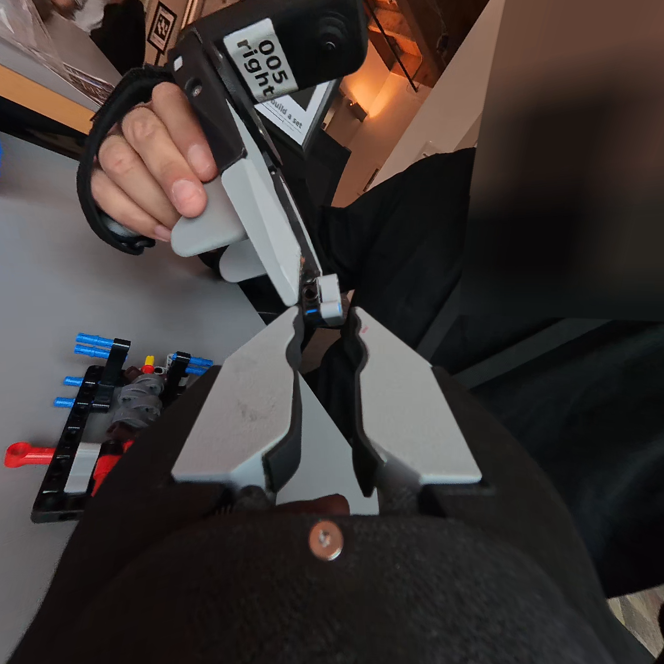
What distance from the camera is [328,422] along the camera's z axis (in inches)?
10.84

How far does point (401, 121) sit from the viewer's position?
14.868 feet

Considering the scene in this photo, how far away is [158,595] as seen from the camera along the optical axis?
0.04m

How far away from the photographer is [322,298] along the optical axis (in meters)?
0.13

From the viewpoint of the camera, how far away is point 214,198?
0.15 m

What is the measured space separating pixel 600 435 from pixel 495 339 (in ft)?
0.32

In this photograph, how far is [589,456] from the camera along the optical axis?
21.0cm

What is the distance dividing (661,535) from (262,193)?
32.9cm

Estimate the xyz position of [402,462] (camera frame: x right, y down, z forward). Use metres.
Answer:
(0.016, 0.030, 0.066)

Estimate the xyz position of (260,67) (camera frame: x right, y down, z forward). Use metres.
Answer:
(-0.044, -0.162, 0.181)

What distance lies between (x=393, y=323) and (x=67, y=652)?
302 mm

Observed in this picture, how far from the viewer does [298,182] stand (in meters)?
1.26

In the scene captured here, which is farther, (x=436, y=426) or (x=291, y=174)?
(x=291, y=174)

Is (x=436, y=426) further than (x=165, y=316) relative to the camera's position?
No

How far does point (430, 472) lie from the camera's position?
2.51 inches

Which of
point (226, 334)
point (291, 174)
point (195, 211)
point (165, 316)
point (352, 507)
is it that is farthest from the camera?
point (291, 174)

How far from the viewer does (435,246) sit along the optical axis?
0.31 metres

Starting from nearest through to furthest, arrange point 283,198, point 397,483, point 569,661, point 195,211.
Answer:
point 569,661, point 397,483, point 195,211, point 283,198

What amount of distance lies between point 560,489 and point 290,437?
0.25m

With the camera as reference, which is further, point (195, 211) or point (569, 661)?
point (195, 211)

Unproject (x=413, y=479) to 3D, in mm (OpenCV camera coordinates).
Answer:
(18, 32, 63)

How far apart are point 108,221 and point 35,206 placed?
17.0 cm

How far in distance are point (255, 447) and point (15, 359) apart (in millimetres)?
185
